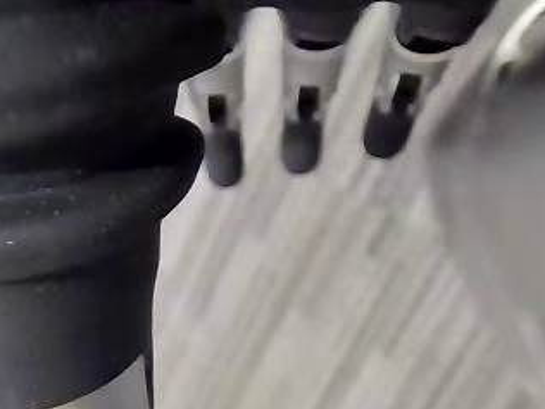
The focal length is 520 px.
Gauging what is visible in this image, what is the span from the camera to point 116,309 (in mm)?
61

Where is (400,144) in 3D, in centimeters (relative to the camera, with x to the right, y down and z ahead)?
(4.1, -1.9, 16.9)

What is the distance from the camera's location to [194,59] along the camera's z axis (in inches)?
2.22

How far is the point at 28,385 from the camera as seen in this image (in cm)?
5.9

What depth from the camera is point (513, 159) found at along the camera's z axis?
10.17 inches

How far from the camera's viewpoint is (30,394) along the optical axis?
0.196 feet

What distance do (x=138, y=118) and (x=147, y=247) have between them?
0.016 meters

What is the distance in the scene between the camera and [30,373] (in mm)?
59

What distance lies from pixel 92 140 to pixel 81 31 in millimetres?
10

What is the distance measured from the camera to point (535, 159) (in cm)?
24.3

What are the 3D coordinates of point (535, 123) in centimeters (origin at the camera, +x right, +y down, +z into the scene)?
(11.9, -3.6, 24.3)

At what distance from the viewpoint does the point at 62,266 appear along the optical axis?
0.053m

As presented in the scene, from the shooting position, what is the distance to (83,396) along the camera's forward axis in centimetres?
6.3

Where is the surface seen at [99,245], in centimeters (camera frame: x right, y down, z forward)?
(-1.8, 0.4, 5.4)
